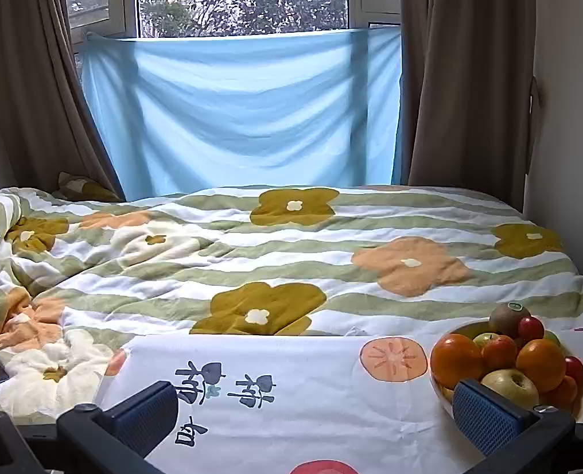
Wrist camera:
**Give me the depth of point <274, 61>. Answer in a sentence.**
It's about 1.62 meters away.

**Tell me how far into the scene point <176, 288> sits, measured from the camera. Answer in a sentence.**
Its depth is about 1.03 meters.

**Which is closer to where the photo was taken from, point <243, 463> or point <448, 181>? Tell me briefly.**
Point <243, 463>, I think.

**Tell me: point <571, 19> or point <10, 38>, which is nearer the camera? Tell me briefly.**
Closer: point <571, 19>

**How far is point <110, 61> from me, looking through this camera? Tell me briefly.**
1.58 meters.

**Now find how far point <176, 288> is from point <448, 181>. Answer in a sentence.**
I'd say 1.15 meters.

